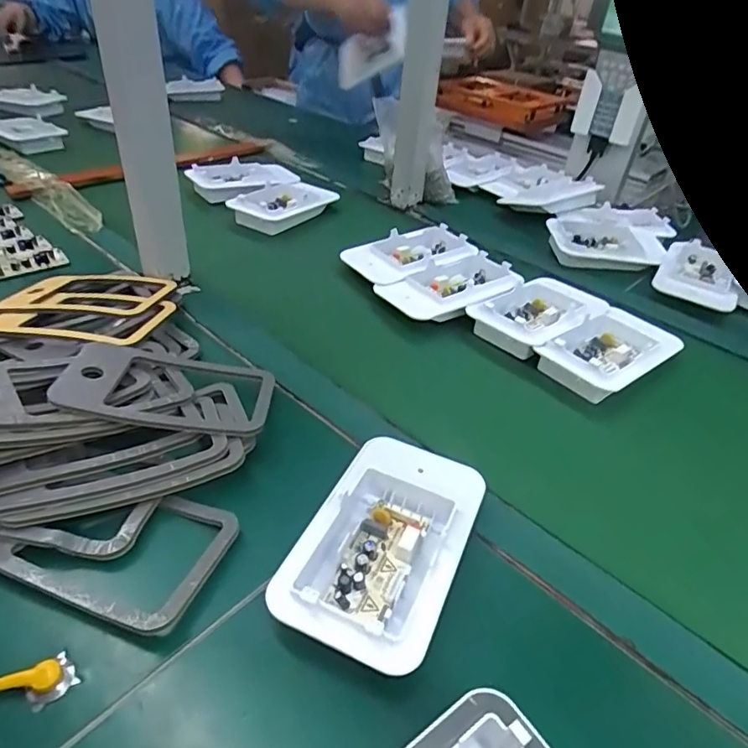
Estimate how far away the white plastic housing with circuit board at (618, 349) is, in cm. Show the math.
Edge pixels: (535, 350), (683, 342)
Physical size ≈ 16.6 cm
Size in the image = √((683 − 535)² + (350 − 342)²) = 148 px
Focal length ≈ 540 px
Distance = focal length × physical size ÷ size in the image = 540 × 16.6 ÷ 148 = 60.6 cm
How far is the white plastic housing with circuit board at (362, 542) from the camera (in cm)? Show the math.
Edge pixels: (432, 452), (334, 649)
Physical size ≈ 15.4 cm
Size in the image = √((432 − 334)² + (649 − 452)²) = 220 px
Distance = focal length × physical size ÷ size in the image = 540 × 15.4 ÷ 220 = 37.8 cm
